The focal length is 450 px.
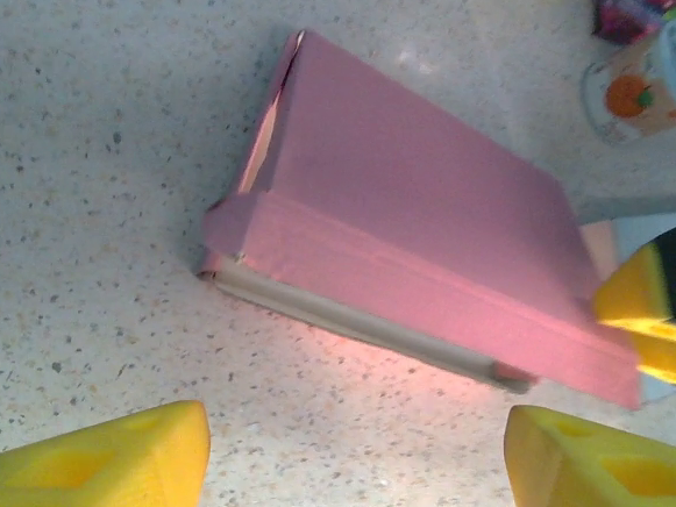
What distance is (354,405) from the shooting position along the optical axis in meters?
0.244

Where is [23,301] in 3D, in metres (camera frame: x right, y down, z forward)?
(-0.130, 0.020, 0.189)

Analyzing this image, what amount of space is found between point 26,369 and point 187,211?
95 millimetres

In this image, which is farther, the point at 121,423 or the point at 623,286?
the point at 623,286

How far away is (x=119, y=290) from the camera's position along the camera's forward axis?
20.5 centimetres

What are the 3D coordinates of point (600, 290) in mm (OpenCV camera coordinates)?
(122, 17, 206)

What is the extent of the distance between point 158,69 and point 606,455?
23.9 cm

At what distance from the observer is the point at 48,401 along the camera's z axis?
0.615 ft

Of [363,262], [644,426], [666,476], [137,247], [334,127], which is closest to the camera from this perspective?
[666,476]

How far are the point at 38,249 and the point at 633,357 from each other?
271mm

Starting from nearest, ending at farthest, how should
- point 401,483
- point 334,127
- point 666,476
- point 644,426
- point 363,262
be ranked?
point 666,476, point 363,262, point 334,127, point 401,483, point 644,426

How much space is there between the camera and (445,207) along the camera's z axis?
0.647ft

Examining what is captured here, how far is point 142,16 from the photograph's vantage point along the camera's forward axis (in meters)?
0.227

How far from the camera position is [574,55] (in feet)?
1.212

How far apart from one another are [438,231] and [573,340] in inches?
3.03

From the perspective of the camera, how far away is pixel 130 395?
0.657ft

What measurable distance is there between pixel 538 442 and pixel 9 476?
3.20 inches

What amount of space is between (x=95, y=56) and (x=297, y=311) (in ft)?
0.508

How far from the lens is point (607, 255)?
31.5cm

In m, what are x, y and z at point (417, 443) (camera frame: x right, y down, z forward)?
(0.045, 0.109, 0.256)

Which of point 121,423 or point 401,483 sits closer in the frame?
point 121,423

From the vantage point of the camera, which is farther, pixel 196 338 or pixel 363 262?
pixel 196 338

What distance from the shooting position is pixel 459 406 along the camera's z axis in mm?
272
